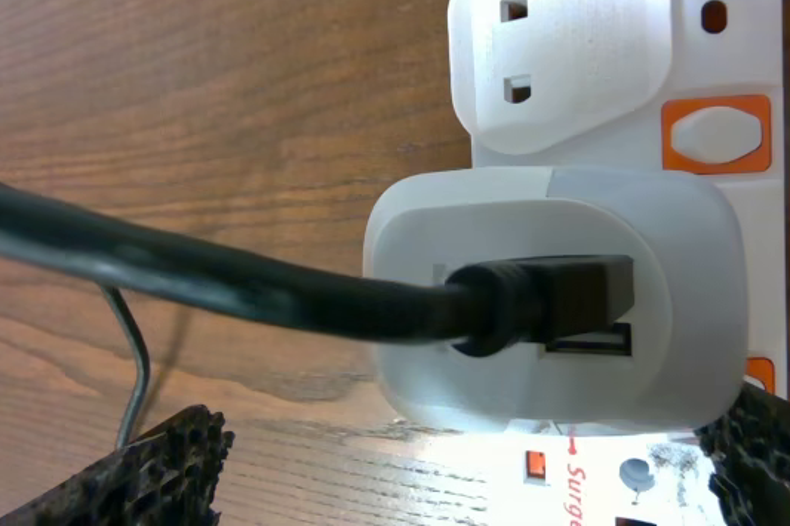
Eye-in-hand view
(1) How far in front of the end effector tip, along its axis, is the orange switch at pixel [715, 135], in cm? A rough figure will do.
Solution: 3
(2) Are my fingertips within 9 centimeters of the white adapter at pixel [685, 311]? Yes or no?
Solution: Yes
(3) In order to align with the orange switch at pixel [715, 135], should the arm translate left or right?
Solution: right
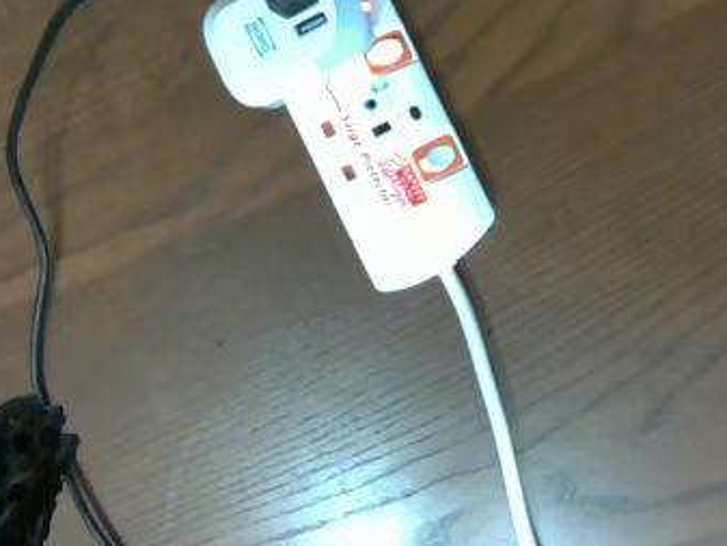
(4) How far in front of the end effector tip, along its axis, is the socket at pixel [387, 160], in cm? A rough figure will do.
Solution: 22
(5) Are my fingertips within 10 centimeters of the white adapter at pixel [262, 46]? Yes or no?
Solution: No
